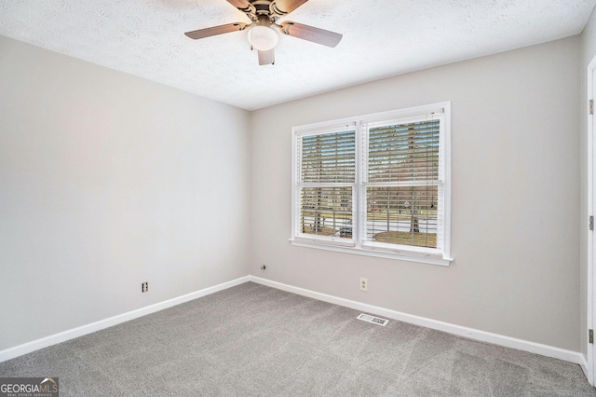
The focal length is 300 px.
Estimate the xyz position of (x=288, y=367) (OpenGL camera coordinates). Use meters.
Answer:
(-0.07, -1.28, -2.26)

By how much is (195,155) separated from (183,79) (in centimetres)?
90

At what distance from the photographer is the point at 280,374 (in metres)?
2.18

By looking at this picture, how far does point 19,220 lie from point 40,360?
1.12 meters

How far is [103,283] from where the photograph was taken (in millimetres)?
2928

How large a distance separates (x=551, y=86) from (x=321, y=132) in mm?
2196

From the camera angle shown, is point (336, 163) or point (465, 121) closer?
point (465, 121)

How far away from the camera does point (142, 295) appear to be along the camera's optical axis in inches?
128

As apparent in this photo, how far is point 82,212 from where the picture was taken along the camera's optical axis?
2.78m

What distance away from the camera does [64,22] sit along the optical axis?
2176 millimetres

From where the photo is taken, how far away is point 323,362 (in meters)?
2.32

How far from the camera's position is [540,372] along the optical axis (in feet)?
7.15

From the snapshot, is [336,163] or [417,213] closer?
[417,213]

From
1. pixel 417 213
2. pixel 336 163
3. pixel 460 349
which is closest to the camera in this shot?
pixel 460 349

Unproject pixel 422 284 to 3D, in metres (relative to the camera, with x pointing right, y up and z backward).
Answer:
(1.24, -0.86, -2.97)

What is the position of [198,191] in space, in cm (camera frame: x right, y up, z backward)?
(-127, 9, -382)

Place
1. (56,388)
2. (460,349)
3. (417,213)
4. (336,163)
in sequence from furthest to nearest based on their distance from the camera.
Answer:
1. (336,163)
2. (417,213)
3. (460,349)
4. (56,388)

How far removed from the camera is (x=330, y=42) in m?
2.05

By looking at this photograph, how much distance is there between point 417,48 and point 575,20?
1034 mm

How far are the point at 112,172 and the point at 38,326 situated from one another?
1454 millimetres

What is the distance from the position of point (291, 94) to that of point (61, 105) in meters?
2.34

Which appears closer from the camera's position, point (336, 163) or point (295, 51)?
point (295, 51)

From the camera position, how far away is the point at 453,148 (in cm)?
280
